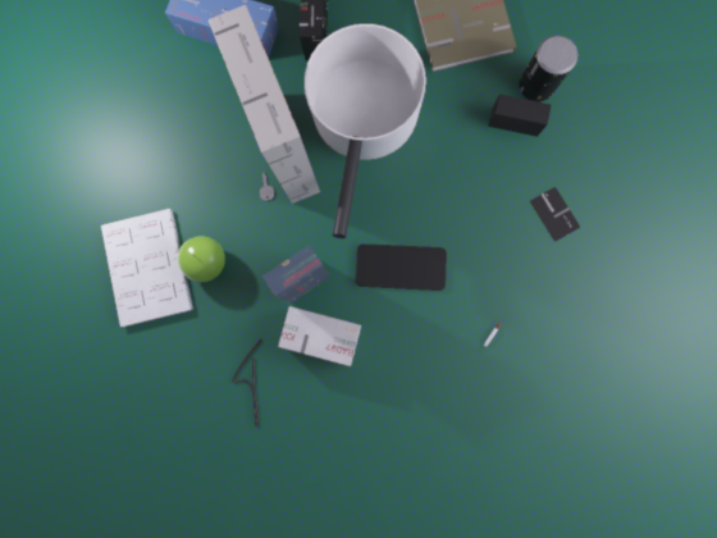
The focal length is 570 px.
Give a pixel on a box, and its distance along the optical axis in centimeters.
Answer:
[264,103], 75.6 centimeters

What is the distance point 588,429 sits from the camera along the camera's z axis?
0.984m

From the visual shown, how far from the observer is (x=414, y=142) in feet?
3.441

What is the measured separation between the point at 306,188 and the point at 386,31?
29.4 cm

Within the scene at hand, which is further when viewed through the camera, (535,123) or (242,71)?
(535,123)

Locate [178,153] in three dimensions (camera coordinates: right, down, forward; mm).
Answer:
(-334, -215, 1057)

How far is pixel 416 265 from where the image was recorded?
3.329 ft

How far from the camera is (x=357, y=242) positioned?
103.0 centimetres

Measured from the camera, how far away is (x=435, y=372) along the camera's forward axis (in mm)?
1001

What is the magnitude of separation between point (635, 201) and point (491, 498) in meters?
0.578

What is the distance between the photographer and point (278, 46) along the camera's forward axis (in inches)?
42.37

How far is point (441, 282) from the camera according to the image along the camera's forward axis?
3.315 ft

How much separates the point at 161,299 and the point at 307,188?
1.066ft

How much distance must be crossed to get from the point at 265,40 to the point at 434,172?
0.387m

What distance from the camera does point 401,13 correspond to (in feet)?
3.537

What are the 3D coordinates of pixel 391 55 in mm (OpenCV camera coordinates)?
(59, -383, 1029)

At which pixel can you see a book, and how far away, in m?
[146,268], 1.019 m

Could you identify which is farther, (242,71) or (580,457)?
(580,457)

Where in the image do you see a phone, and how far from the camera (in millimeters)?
(401, 267), 1015 millimeters
